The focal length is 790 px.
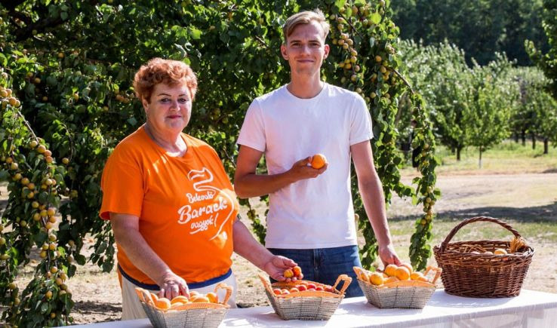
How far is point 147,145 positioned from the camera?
112 inches

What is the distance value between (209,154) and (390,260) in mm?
891

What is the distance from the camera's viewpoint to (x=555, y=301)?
10.4 ft

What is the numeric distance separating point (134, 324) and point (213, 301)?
1.06 feet

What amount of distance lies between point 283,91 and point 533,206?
46.6 feet

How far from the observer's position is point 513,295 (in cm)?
323

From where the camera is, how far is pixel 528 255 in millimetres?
3213

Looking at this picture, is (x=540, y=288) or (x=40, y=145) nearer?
(x=40, y=145)

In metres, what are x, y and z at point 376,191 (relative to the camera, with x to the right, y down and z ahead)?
(0.43, 0.12, 3.45)

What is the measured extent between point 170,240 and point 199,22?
8.02 ft

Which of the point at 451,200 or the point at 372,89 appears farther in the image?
the point at 451,200

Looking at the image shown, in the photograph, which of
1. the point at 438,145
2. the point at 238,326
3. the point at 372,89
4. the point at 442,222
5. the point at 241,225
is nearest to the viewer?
the point at 238,326

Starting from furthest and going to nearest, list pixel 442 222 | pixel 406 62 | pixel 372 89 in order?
pixel 406 62 → pixel 442 222 → pixel 372 89

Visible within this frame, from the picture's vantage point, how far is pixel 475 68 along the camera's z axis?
3428 cm

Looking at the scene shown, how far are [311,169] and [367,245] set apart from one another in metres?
2.25

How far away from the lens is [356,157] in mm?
3381

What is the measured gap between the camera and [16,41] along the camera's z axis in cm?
545

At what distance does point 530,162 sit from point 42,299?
30029 millimetres

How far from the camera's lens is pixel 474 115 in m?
28.1

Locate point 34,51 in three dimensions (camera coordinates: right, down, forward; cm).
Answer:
(-156, -72, 506)

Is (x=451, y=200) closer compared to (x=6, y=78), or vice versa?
(x=6, y=78)

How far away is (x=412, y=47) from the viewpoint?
3183 centimetres

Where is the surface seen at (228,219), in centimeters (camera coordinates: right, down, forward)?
(-19, 21, 298)
